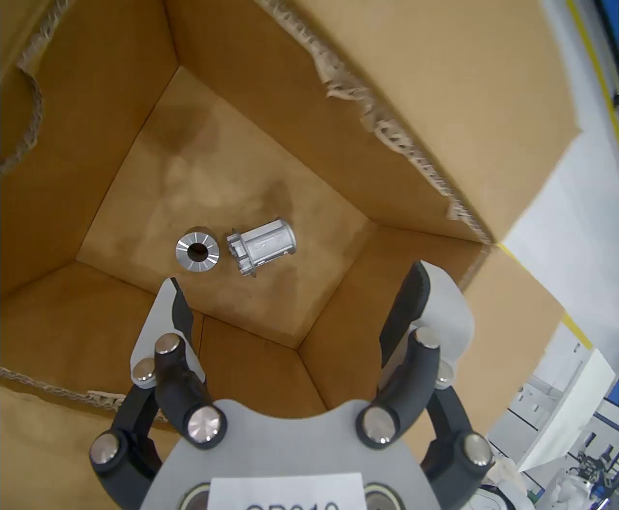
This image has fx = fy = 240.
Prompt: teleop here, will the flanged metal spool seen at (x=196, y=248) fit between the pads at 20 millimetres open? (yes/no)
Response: No

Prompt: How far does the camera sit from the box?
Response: 231 millimetres

